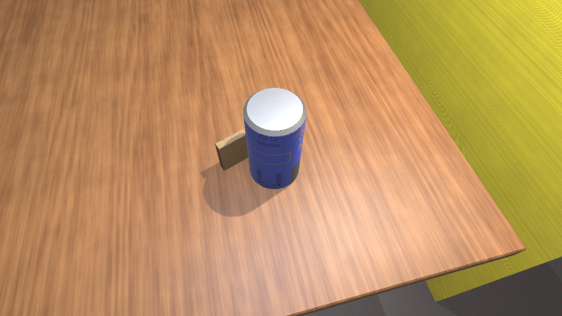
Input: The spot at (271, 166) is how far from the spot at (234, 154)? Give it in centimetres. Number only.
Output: 7
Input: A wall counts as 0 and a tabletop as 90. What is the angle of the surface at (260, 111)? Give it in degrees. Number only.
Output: 90
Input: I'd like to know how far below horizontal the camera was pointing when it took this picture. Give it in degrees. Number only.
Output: 57
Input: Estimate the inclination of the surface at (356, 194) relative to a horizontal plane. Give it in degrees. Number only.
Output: 0
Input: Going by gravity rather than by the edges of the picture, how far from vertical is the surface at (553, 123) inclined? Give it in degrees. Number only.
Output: 0
